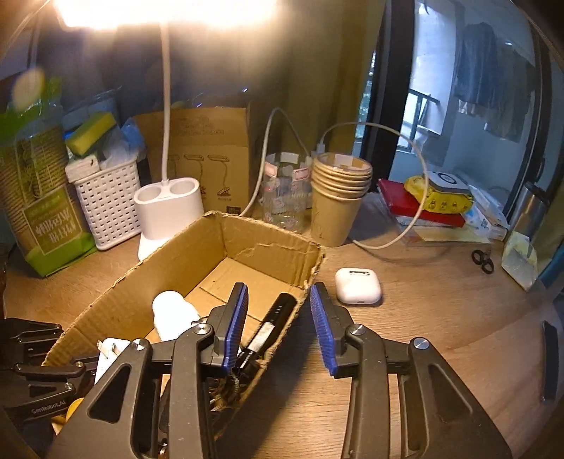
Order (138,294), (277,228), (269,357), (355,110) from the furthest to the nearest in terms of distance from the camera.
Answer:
(355,110), (277,228), (138,294), (269,357)

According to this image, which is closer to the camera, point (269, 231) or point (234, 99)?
point (269, 231)

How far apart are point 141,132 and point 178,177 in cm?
8.9

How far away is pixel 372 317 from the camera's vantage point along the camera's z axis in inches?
8.16

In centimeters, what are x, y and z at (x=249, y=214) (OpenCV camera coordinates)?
(-4.4, -2.5, 32.4)

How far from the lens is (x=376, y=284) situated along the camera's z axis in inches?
8.62

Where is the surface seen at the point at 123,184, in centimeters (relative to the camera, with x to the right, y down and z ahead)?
(-20.9, -6.2, 23.3)

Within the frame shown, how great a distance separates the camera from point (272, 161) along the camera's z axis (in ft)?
0.919

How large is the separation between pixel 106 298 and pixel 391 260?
0.335m

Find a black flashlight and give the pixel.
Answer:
[270,330]

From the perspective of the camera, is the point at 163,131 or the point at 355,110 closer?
the point at 163,131

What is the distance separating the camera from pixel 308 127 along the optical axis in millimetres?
357

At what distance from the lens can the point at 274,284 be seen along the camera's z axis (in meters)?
0.233

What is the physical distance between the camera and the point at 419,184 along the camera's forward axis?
0.337 meters

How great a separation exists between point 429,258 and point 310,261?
220 mm

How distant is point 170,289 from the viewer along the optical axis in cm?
19.2

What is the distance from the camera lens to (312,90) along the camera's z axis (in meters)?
0.313

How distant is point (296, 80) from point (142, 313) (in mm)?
393

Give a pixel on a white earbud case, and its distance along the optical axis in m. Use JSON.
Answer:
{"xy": [358, 286], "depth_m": 0.217}
